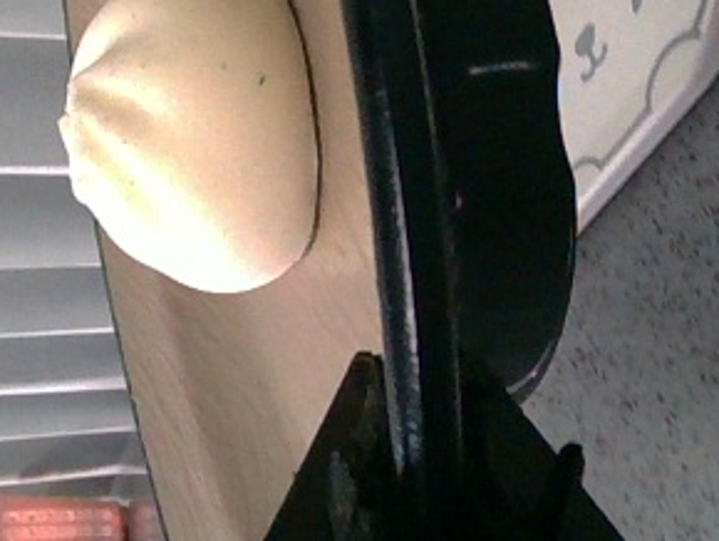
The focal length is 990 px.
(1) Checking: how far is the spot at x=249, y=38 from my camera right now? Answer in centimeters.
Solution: 14.5
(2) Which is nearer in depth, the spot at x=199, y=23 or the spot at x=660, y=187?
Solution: spot at x=199, y=23
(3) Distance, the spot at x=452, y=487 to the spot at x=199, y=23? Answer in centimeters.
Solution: 9.0
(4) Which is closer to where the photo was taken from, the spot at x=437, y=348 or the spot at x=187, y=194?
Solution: spot at x=437, y=348
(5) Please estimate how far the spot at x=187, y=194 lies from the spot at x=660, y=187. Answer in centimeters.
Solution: 15.4
